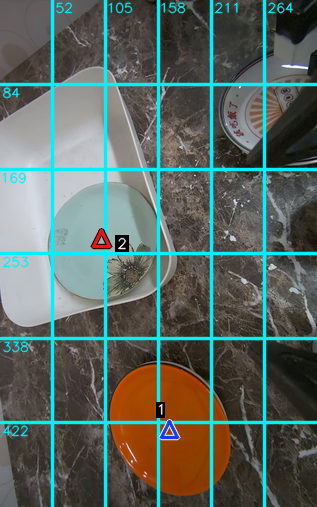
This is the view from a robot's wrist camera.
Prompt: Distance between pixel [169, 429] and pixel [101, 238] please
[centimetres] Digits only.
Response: 29.7

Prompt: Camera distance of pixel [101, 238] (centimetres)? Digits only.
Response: 30.5

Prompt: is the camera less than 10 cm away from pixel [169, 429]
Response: no

